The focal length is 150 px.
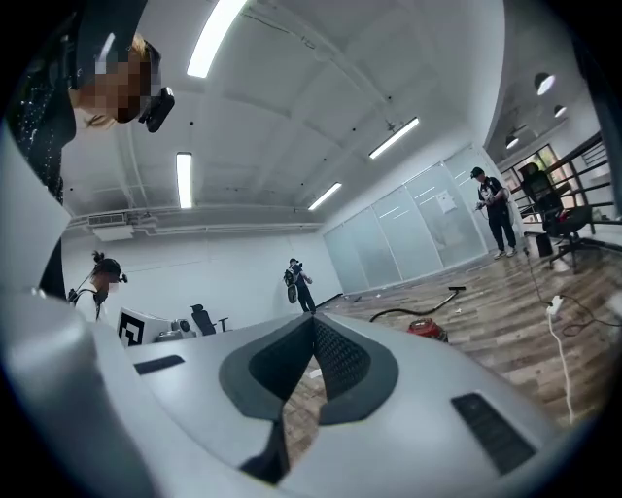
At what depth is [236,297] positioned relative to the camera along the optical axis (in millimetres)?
3412

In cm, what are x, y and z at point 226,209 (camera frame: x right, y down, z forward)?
(-207.9, -87.5, 319.9)

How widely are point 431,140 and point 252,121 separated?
421.0cm

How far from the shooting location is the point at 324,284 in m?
5.173

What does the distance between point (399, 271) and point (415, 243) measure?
915 mm

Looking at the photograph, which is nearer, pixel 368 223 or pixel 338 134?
pixel 338 134

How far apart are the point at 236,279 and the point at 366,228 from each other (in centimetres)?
408.6

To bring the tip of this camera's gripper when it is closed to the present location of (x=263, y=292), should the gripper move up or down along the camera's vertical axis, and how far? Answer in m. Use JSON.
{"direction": "down", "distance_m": 1.245}

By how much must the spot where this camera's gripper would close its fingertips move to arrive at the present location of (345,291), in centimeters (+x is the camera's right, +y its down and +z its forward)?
(123.3, 166.7, 523.3)

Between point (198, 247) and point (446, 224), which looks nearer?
point (446, 224)

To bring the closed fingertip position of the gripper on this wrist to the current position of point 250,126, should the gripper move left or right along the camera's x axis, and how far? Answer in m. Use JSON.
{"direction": "left", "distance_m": 1.207}

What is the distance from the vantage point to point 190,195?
6.794ft

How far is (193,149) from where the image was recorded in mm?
2089

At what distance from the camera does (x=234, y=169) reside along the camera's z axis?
10.174ft

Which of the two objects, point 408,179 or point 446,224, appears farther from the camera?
point 408,179

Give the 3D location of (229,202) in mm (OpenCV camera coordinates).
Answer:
(-2618, -1355, 4167)

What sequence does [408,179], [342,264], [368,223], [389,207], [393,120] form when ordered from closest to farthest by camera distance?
[393,120]
[408,179]
[389,207]
[368,223]
[342,264]

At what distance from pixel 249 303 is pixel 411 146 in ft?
19.845

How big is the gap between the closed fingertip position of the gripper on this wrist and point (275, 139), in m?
3.626

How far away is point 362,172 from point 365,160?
0.389 m

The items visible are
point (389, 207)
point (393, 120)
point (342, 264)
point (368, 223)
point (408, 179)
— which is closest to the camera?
point (393, 120)

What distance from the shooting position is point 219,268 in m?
3.417

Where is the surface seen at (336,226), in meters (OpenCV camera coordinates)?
(0.867, -0.720, 5.293)

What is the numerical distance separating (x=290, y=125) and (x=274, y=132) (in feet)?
1.183

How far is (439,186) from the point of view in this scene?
279.5 cm

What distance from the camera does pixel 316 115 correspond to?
243.0cm

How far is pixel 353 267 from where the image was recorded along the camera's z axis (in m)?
4.968
